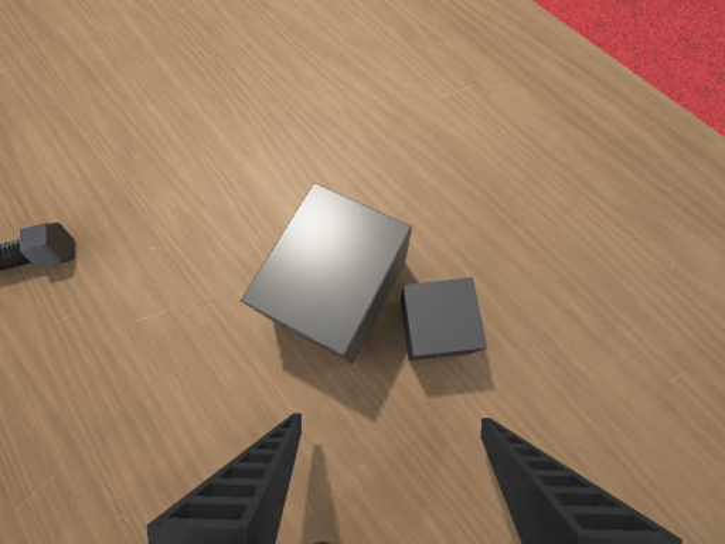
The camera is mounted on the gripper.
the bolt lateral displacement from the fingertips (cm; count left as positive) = 15.3
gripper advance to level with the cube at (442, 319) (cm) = 0.9
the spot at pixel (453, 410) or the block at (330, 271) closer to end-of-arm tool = spot at pixel (453, 410)
